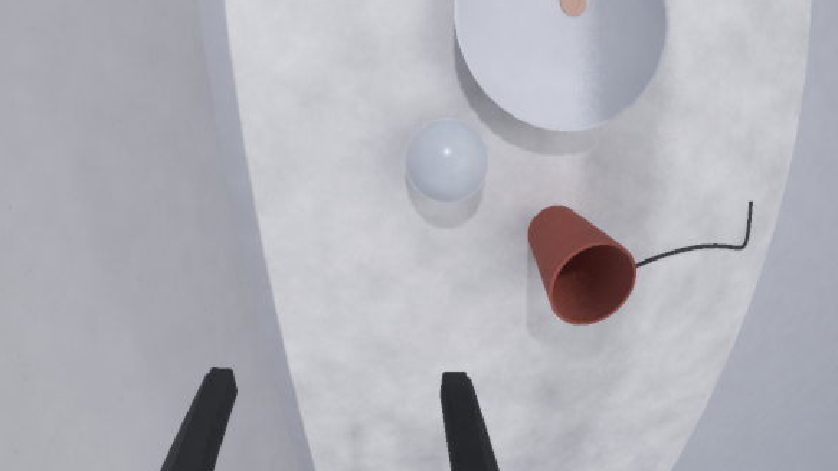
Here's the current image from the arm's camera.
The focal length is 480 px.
<question>The coin relative to the end effector axis, up/down, as seen from the wrist camera, in m?</question>
<answer>0.124 m up.</answer>
<question>What distance separates the coin from the camera, in m?</question>
<answer>Approximately 0.320 m.</answer>
<question>In gripper-forward terms, how far away is the bowl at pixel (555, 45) from the tips, in m?</question>
<answer>Around 0.289 m to go.</answer>
<question>In camera terms, does the TCP go up or down to point at the bowl?</question>
<answer>Looks like up.</answer>
<question>Compute the distance from the fingertips to the cup. (in m)</question>
<answer>0.342 m away.</answer>
